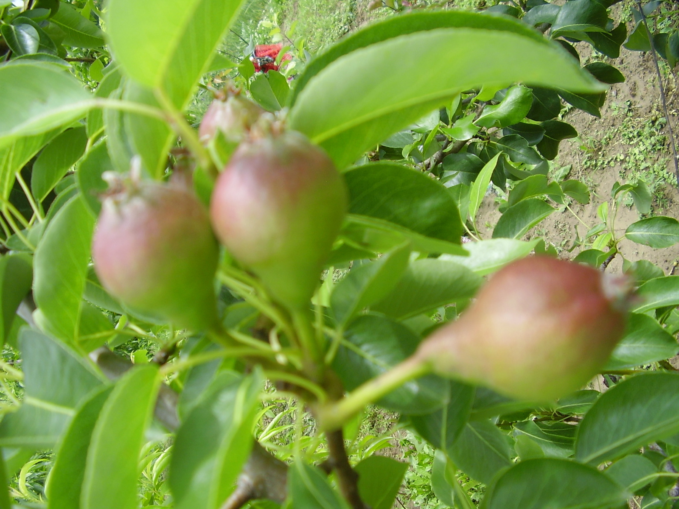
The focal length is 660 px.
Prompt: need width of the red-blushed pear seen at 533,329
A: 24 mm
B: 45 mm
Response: A

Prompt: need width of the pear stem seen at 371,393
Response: 4 mm

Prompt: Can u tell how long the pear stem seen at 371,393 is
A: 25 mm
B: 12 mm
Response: A

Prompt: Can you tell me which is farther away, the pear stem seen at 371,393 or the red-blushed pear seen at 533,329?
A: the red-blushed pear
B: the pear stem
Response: B

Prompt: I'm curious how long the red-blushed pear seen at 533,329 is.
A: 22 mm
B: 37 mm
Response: B

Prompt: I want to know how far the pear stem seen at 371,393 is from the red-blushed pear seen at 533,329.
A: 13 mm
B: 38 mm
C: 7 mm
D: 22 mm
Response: B

